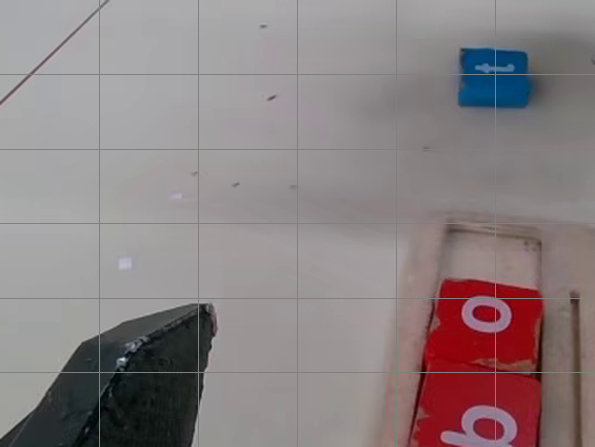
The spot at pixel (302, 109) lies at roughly 0.277 meters from the camera.
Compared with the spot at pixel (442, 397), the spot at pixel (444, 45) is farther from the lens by 0.143 meters.
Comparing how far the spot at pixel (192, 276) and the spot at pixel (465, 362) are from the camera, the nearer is the spot at pixel (465, 362).
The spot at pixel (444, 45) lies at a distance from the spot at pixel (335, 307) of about 0.168 meters.
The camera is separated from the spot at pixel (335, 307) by 0.196 meters.
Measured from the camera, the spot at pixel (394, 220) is 0.223 meters away.
